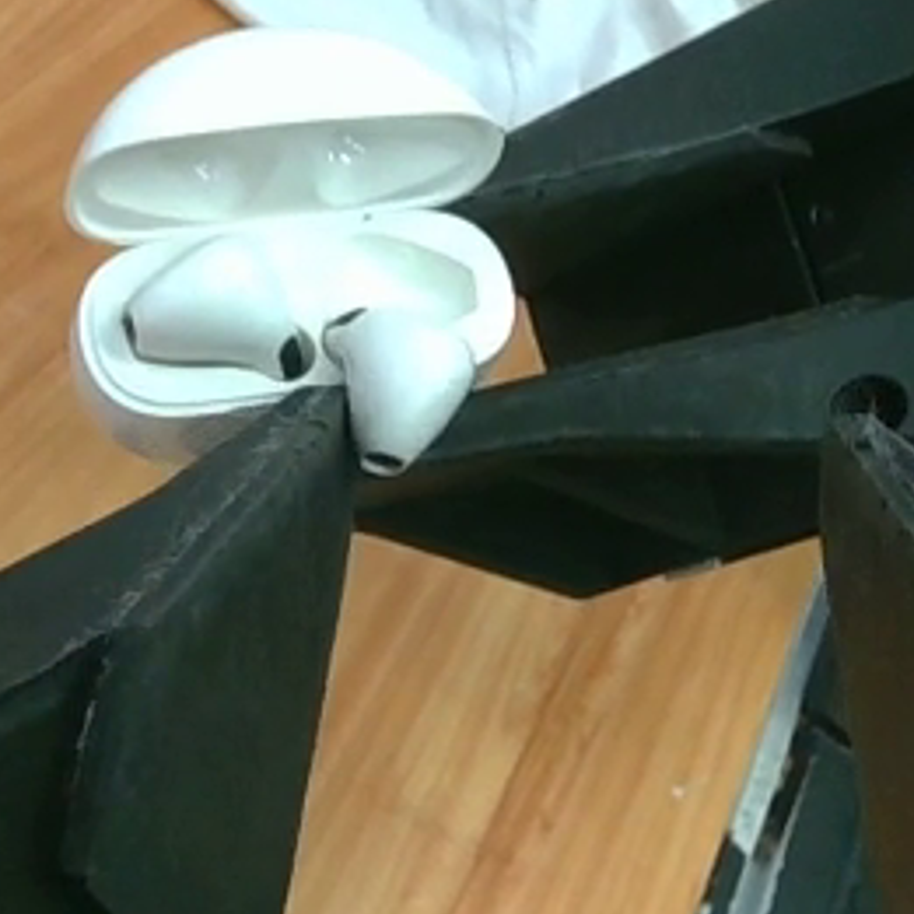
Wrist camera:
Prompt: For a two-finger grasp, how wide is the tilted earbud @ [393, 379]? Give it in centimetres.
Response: That'd be about 1.4 cm.

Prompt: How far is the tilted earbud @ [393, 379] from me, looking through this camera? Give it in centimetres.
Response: 14.1 cm from the camera.

